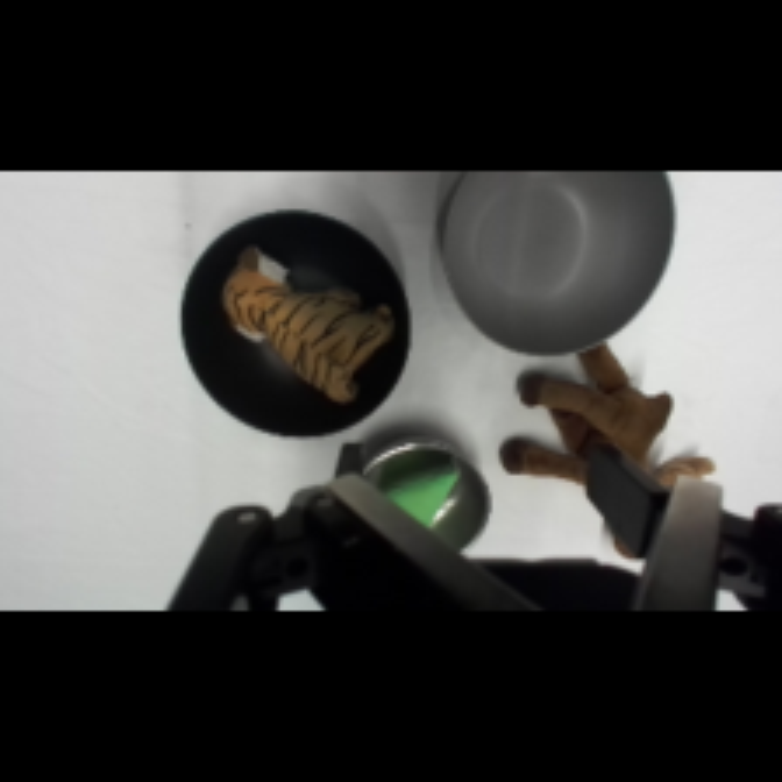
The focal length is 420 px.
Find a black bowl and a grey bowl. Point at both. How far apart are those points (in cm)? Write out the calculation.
Black bowl: pixel (249, 389), depth: about 36.7 cm
Grey bowl: pixel (556, 253), depth: about 37.4 cm
Offset in the image plane: about 29.6 cm
Depth offset = 37.4 - 36.7 = 0.7 cm
Straight-line distance = sqrt(offset in the image plane^2 + depth offset^2) = sqrt(29.6^2 + 0.7^2) = 29.6 cm
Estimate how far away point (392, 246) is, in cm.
37.1
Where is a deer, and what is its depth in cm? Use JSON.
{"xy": [602, 420], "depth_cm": 36.7}
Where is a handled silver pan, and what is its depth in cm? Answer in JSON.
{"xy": [420, 490], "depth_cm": 35.9}
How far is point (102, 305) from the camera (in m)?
0.374
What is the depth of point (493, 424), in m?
0.428
